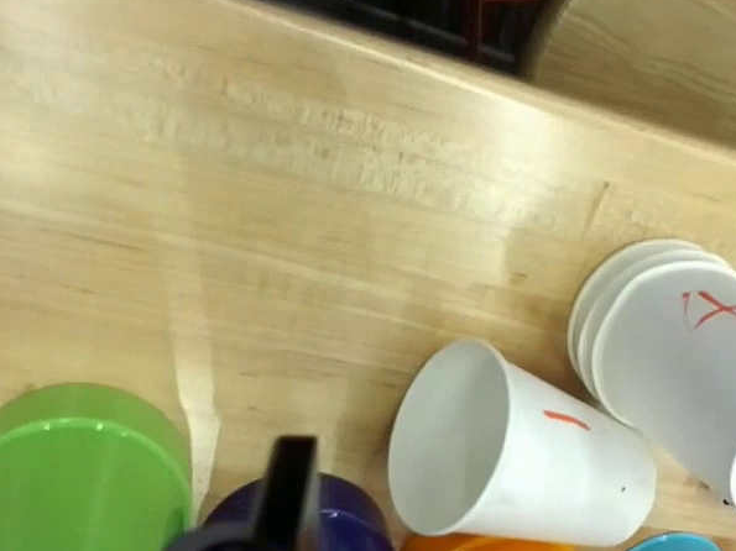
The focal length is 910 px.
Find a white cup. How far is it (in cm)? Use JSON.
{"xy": [518, 467], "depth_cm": 33.7}
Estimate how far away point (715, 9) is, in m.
0.667
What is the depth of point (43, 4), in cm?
28.7
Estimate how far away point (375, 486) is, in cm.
40.7
